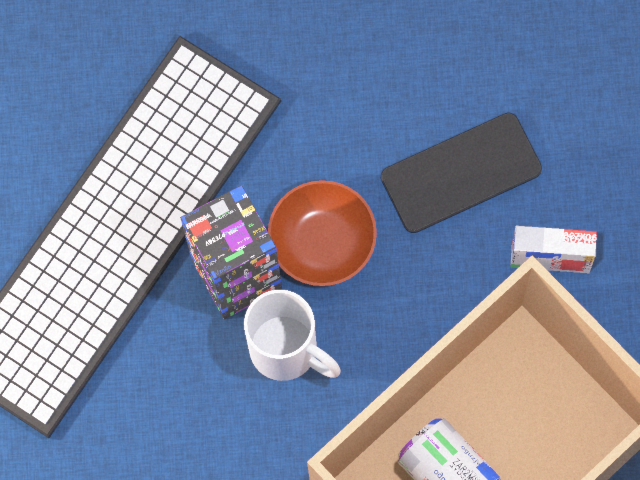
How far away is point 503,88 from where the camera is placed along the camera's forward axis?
2732 millimetres

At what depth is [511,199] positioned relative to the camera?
8.865 ft

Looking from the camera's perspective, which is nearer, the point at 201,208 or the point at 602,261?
the point at 201,208

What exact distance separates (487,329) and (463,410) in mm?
92

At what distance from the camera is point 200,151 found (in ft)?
8.869

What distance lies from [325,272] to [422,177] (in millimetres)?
145

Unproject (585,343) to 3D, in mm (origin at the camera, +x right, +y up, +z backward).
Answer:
(265, -103, -2561)

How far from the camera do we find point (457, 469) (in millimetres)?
2563

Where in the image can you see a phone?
(461, 172)

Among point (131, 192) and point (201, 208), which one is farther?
point (131, 192)

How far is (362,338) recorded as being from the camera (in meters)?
2.668

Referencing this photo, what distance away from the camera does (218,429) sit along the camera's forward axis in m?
2.647

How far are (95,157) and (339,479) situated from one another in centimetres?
42.7

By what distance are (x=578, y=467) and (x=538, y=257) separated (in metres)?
0.219

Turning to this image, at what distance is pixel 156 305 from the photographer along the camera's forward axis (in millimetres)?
2681

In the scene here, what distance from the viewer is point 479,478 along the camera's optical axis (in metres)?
2.563

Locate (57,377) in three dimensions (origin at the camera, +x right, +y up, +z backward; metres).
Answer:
(-0.271, -0.142, -2.649)
